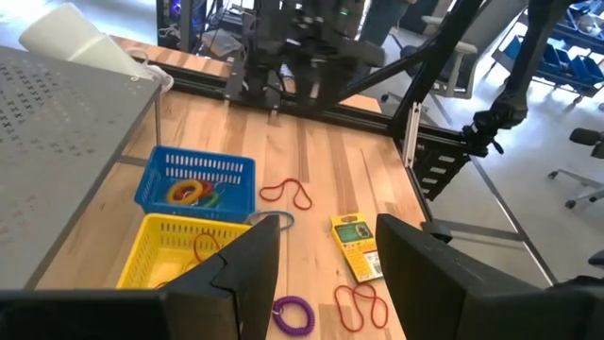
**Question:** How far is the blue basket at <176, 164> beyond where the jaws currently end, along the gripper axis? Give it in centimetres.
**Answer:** approximately 35.4 centimetres

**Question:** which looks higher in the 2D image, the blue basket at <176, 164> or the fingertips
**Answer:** the blue basket at <176, 164>

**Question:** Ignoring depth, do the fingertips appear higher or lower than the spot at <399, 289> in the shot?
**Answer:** higher

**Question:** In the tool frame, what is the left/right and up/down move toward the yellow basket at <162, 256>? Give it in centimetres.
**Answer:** 19.4 centimetres left / 18.0 centimetres down

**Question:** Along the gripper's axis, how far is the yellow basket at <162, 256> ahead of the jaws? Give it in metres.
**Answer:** approximately 0.235 metres

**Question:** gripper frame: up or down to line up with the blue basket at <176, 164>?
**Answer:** down

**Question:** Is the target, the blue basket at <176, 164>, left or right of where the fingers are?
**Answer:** left

